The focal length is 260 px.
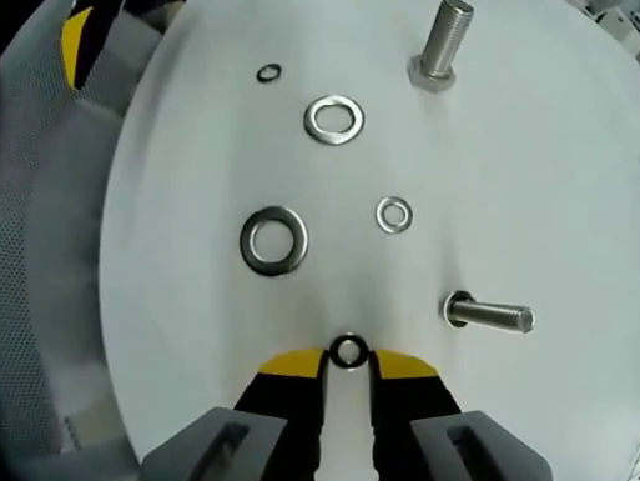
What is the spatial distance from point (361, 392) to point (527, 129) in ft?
0.675

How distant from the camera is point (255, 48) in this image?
0.527 feet

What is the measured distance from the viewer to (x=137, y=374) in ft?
0.415

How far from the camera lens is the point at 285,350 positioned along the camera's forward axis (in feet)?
0.408

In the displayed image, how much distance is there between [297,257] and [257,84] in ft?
0.393

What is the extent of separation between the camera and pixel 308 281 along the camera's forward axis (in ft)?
0.424

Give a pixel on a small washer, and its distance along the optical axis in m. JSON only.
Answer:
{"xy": [349, 351], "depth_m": 0.122}

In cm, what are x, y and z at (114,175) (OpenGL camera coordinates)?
(-15.7, 4.7, -15.1)

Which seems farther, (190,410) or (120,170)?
(120,170)

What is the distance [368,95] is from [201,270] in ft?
0.468

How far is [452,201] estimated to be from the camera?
0.431 feet

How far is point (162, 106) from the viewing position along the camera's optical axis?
15.8 cm

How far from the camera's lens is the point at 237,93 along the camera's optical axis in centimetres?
15.3

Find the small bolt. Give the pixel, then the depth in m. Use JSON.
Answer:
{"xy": [493, 316], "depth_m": 0.084}

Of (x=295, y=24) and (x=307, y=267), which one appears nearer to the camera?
(x=307, y=267)

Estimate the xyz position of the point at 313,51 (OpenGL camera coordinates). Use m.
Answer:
(-0.007, 0.135, -0.156)

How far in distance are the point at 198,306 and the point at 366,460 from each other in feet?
0.419

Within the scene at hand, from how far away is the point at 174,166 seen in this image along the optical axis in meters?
0.147
